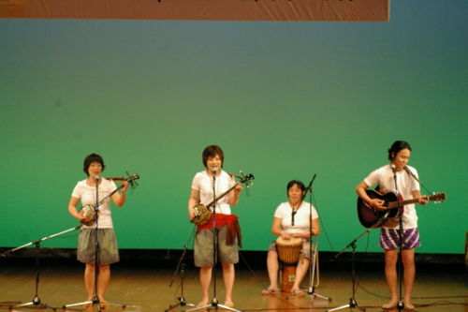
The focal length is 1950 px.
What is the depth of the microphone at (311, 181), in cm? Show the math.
Opposite edges: (316, 174), (306, 191)
Physical size parallel to the image plane ~ 21.1 cm
Size in pixels = sqrt((316 - 306)**2 + (191 - 174)**2) = 20 px
Depth = focal length * physical size / size in pixels = 1950 * 21.1 / 20 = 2057.2 cm
